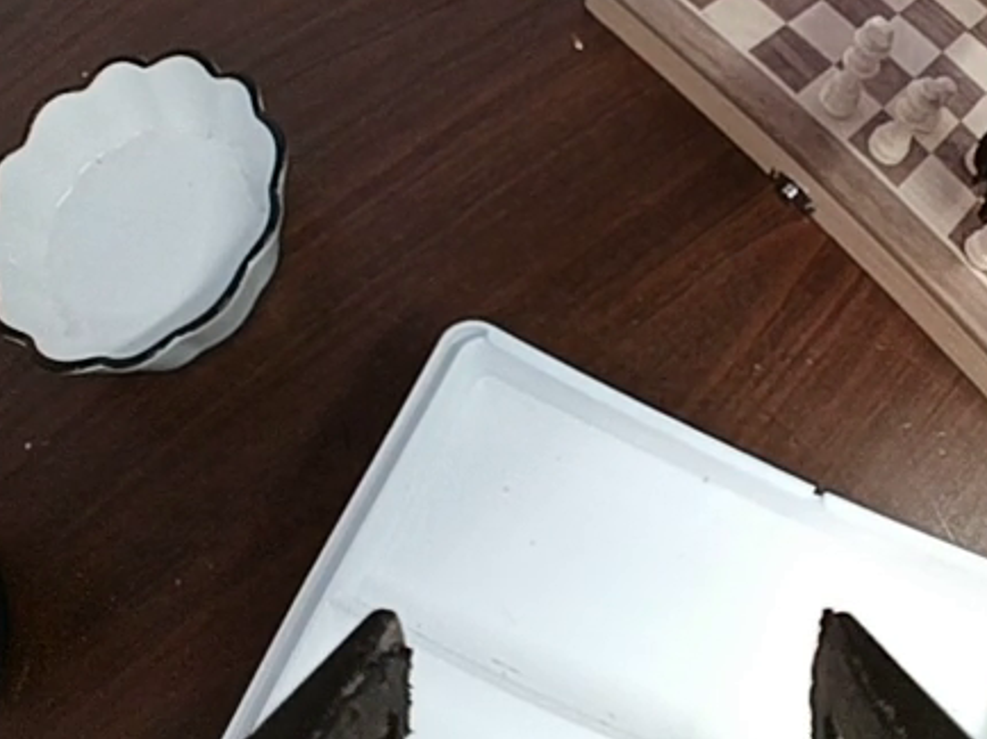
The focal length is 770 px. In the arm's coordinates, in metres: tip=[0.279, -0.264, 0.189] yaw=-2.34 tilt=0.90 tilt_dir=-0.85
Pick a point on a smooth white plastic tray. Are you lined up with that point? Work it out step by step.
Smooth white plastic tray: pixel (612, 585)
Spot straight below the gripper: (560, 632)
Gap right in the picture ≈ 0.019 m
Gap up in the picture ≈ 0.017 m
Picture right, in the arm's axes = (cos(yaw), sin(yaw)) = (cos(-2.34), sin(-2.34)) = (-0.696, -0.718)
Picture up, in the arm's axes = (-sin(yaw), cos(yaw)) = (0.718, -0.696)
Move = gap right × picture right + gap up × picture up = 0.019 × (-0.696, -0.718) + 0.017 × (0.718, -0.696) = (-0.001, -0.025) m
Goal = tip + move = (0.279, -0.264) + (-0.001, -0.025) = (0.278, -0.289) m
Length of the move = √((-0.001)² + (-0.025)²) = 0.025 m
Lined up (within 0.02 m)? 0.025 ≥ 0.02, so no
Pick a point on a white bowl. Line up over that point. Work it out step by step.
White bowl: pixel (133, 233)
Spot straight below the gripper: (560, 632)
Gap right in the picture ≈ -0.190 m
Gap up in the picture ≈ 0.142 m
Picture right, in the arm's axes = (cos(yaw), sin(yaw)) = (cos(-2.34), sin(-2.34)) = (-0.696, -0.718)
Picture up, in the arm's axes = (-sin(yaw), cos(yaw)) = (0.718, -0.696)
Move = gap right × picture right + gap up × picture up = -0.190 × (-0.696, -0.718) + 0.142 × (0.718, -0.696) = (0.234, 0.038) m
Goal = tip + move = (0.279, -0.264) + (0.234, 0.038) = (0.513, -0.226) m
Length of the move = √(0.234² + 0.038²) = 0.237 m
Already lined up (within 0.02 m)? 0.237 ≥ 0.02, so no
